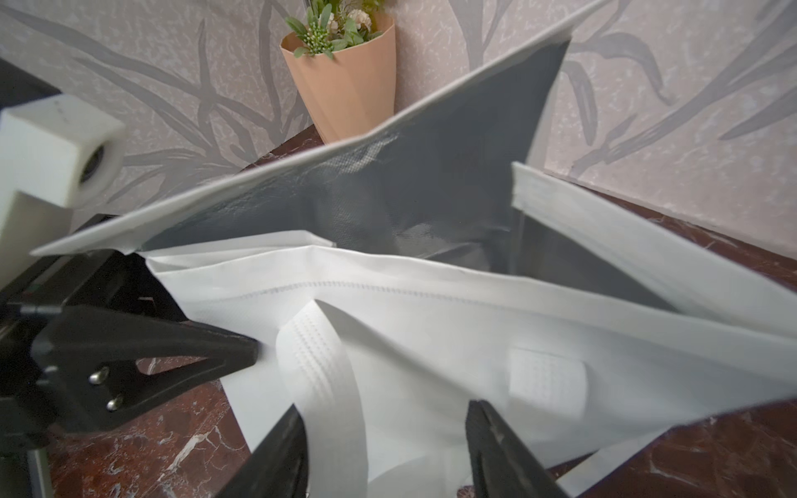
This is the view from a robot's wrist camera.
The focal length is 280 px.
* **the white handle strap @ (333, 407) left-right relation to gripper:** Left.
